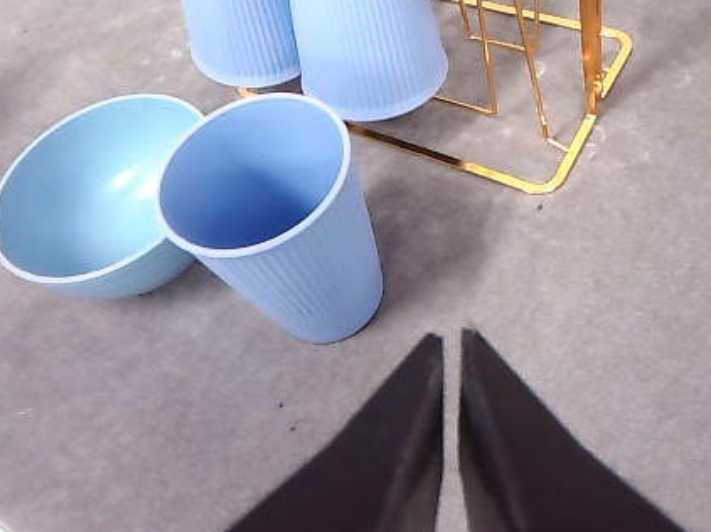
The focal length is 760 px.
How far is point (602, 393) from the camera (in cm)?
33.5
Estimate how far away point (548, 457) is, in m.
0.083
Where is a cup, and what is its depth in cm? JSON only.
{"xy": [260, 194], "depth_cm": 36.1}
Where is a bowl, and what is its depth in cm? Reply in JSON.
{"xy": [76, 229], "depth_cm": 42.5}
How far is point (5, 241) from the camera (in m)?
0.382
